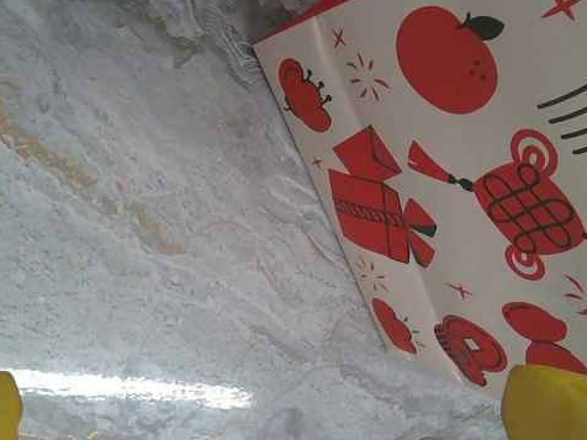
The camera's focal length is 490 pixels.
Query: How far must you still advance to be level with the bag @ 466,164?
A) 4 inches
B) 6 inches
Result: A
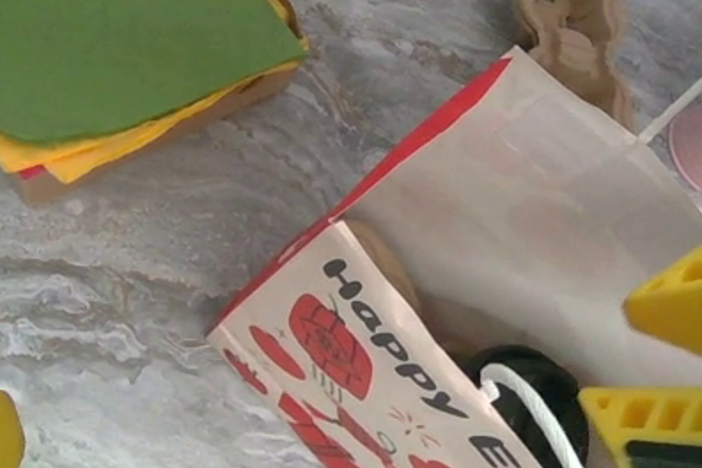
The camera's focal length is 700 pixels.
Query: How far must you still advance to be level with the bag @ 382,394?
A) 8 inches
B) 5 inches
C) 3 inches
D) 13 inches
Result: B
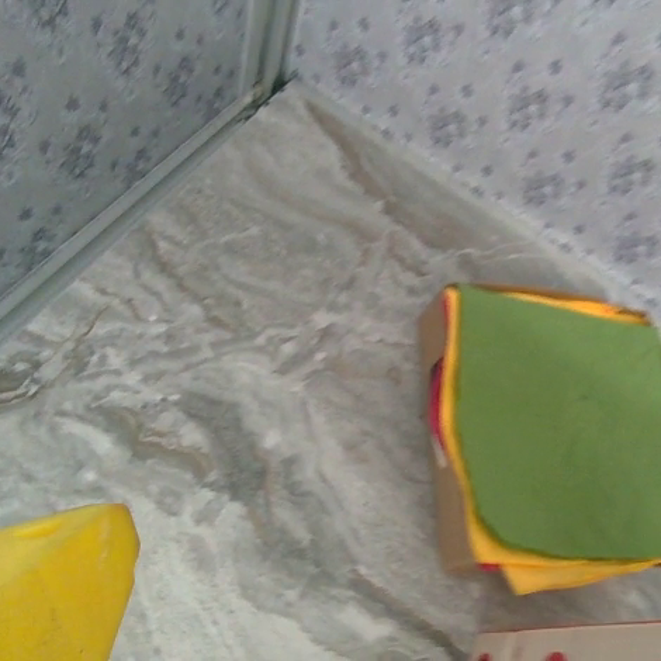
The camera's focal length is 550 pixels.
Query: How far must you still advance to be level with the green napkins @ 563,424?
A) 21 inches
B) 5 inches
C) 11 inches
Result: C
